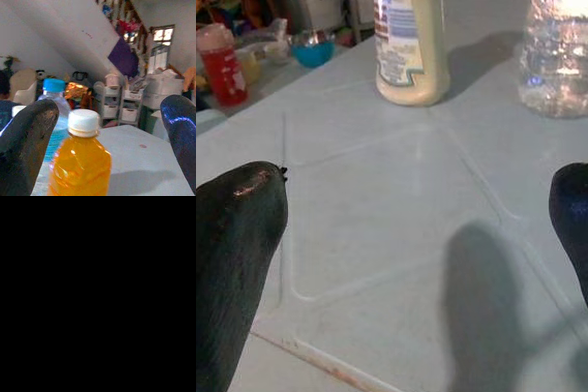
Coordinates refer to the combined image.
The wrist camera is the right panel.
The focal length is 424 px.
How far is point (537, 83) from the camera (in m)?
0.292
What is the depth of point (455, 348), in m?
0.156
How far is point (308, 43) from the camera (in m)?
1.127
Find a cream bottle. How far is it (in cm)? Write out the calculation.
Location: (409, 8)
Edge pixels: (373, 9), (443, 7)
Size in the image = sqrt((443 - 373)**2 + (9 - 7)**2) = 70 px
Real size ~ 5.0 cm
Depth = focal length * real size / size in the image = 424 * 5.0 / 70 = 30.3 cm
